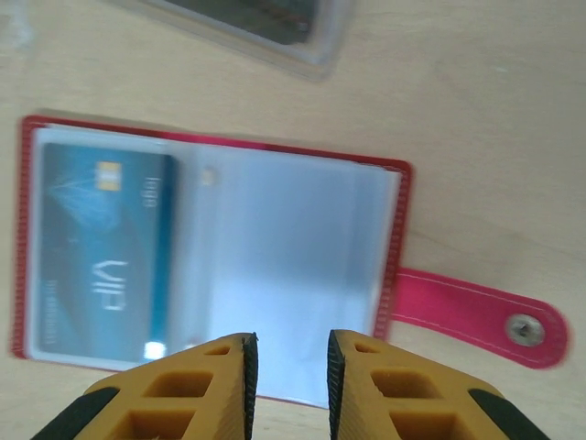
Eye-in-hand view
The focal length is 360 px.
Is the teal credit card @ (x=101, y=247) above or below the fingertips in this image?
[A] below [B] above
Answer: B
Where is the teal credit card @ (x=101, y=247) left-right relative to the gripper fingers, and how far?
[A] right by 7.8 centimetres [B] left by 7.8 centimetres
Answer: B
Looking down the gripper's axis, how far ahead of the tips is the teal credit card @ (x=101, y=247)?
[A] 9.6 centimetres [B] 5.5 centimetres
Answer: B
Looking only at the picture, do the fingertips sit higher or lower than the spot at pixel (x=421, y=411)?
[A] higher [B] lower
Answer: A
